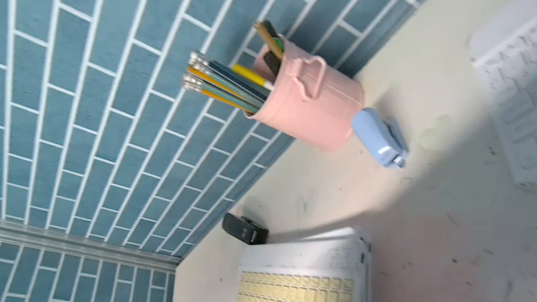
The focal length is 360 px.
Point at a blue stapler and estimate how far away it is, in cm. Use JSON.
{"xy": [380, 134], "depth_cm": 34.5}
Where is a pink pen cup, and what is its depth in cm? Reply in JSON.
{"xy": [316, 98], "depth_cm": 39.6}
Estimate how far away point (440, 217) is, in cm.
30.3
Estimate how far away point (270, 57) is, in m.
0.37
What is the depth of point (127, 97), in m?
0.52
